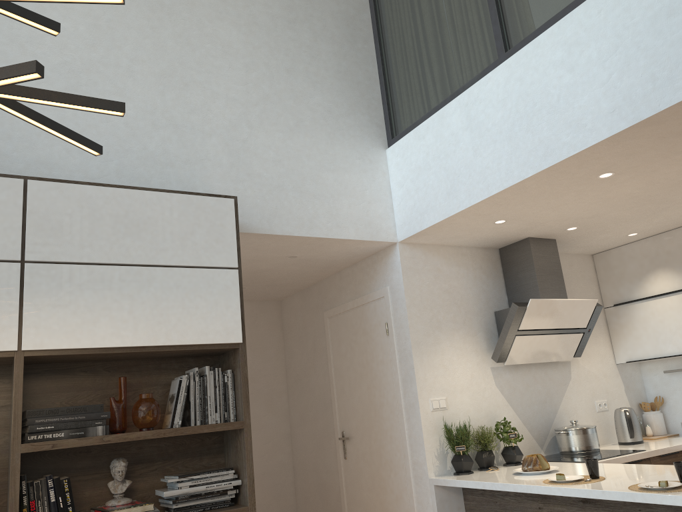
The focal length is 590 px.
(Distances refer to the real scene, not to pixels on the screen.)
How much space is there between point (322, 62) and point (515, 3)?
4.68 feet

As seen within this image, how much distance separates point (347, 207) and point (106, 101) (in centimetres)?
267

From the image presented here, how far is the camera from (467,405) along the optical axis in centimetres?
403

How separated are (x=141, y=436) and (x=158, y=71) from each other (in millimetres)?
2123

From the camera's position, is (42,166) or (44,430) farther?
(42,166)

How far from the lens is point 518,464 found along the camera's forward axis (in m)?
3.88

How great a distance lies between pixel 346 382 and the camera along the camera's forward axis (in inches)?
182

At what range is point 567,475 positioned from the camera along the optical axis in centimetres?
311

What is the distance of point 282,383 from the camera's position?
18.2ft

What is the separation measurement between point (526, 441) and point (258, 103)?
299 cm

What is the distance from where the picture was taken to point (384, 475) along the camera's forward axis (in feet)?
13.6

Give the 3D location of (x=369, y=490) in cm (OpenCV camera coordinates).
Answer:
(21, 170, 428)

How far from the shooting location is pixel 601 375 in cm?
479

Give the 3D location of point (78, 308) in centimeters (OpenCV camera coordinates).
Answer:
(-118, 23, 265)

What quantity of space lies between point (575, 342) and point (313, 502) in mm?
2533

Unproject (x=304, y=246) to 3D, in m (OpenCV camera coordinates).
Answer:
(-0.25, -0.06, 3.97)

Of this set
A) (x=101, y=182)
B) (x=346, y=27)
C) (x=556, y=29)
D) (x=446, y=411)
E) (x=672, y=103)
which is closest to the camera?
(x=672, y=103)

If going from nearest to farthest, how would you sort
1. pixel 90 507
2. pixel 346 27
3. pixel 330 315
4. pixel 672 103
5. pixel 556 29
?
1. pixel 672 103
2. pixel 90 507
3. pixel 556 29
4. pixel 346 27
5. pixel 330 315

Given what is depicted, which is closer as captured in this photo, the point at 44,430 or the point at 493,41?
the point at 44,430

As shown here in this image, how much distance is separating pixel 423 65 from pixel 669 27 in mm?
1765

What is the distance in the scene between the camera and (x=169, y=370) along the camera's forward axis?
3.10 m

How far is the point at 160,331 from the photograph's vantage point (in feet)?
9.19
